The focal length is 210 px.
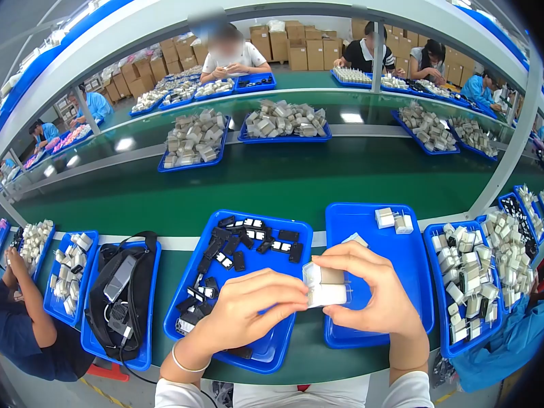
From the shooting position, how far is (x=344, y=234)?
44.5 centimetres

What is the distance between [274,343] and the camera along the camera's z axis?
12.99 inches

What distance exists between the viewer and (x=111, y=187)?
784mm

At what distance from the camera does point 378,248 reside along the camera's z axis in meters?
0.442

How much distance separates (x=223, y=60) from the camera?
1.235 metres

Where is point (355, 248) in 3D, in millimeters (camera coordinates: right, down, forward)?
(89, 47, 206)

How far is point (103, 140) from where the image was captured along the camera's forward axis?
46.98 inches

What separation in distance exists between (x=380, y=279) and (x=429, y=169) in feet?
2.265

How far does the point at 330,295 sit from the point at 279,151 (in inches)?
25.38

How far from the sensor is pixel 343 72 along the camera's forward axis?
3.545 ft

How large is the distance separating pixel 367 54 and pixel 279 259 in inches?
63.28

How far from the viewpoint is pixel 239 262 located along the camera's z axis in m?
0.444

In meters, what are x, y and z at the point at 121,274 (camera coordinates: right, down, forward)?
(-0.350, 0.171, 0.378)

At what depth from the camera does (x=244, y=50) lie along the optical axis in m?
1.243

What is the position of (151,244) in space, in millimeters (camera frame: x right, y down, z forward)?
(-298, 103, 453)
